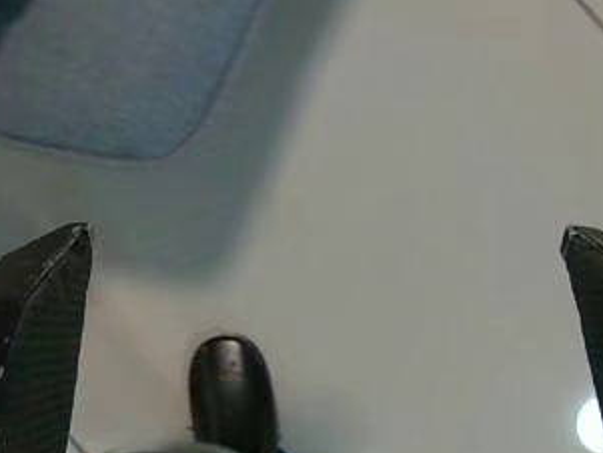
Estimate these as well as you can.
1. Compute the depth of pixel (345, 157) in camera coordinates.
Looks like 67.0 centimetres.
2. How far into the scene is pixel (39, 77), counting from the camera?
Pixel (39, 77) sits about 29.3 centimetres away.
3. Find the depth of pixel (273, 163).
I'd say 67.5 centimetres.
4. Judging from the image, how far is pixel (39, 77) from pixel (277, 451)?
The distance is about 45.2 centimetres.
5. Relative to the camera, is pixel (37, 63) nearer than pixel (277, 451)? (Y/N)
Y.
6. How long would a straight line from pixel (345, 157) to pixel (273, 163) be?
~6.1 centimetres
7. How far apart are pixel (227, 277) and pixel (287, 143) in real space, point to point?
Approximately 12.2 centimetres.
